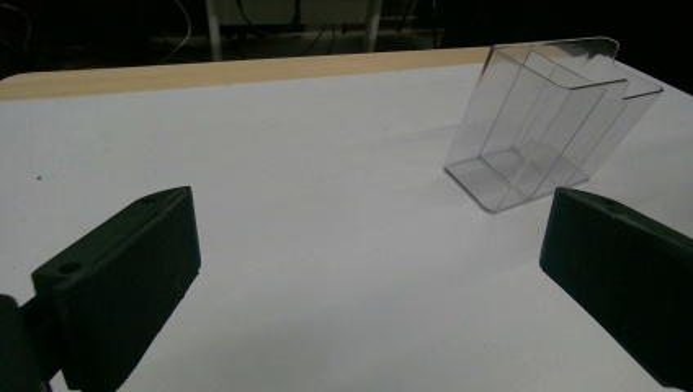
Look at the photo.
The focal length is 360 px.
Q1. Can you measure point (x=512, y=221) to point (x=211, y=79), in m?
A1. 0.333

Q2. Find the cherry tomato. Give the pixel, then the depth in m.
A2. Not in the image

